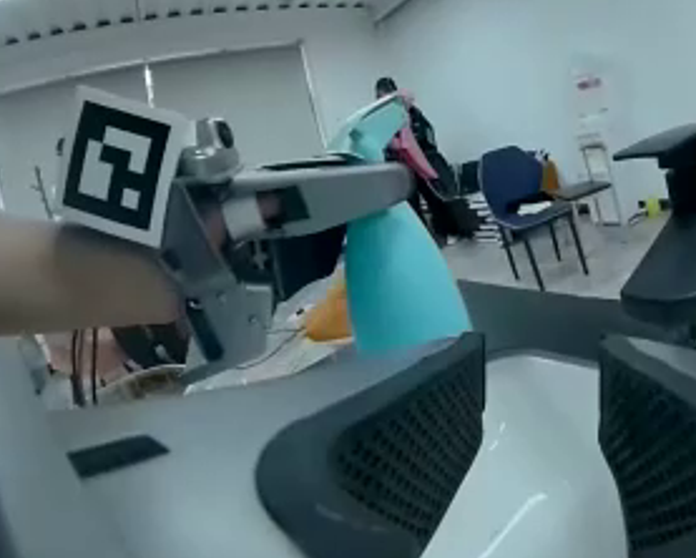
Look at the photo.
Point to a bottle, then give the depth in meters. If something is missing from the image, reply 'skip'.
(393, 272), 0.23m
how far away is the spot at (528, 280) from the camera in this shot
(in meters) Leave out the unit.
2.24
Estimate depth: the spot at (290, 250). (in meters) Leave out the unit.
0.27
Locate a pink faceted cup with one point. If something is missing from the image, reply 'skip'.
skip
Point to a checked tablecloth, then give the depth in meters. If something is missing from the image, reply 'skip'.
skip
